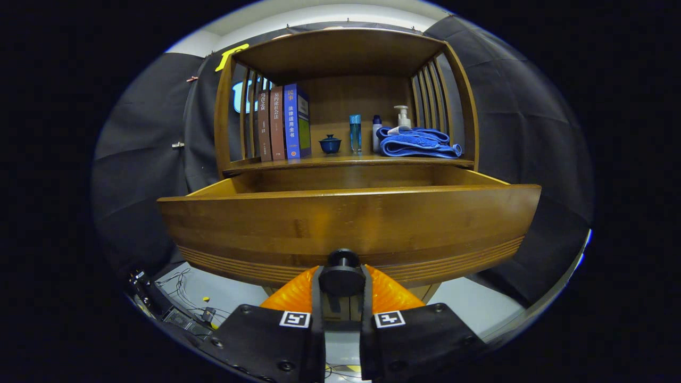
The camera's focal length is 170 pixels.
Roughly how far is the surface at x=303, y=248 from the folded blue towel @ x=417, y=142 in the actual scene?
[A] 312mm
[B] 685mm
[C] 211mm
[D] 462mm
[A]

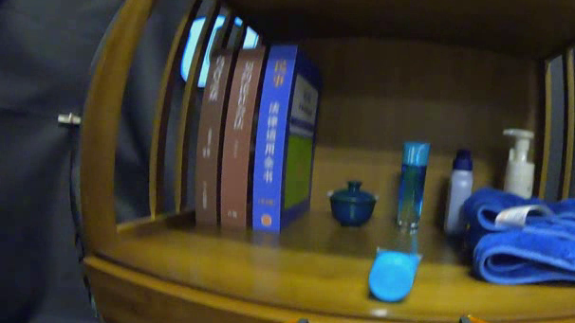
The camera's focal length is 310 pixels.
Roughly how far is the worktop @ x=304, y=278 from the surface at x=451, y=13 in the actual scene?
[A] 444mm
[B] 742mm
[A]

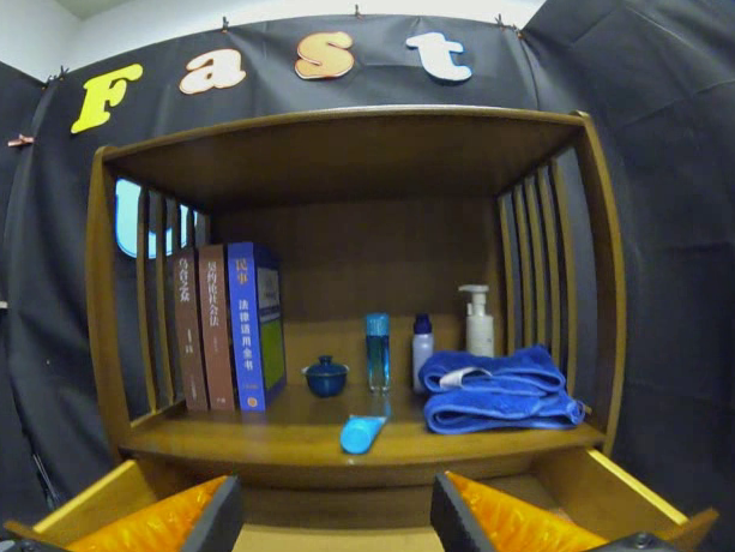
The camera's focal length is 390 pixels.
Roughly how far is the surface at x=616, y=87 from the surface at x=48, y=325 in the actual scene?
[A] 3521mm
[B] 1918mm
[B]

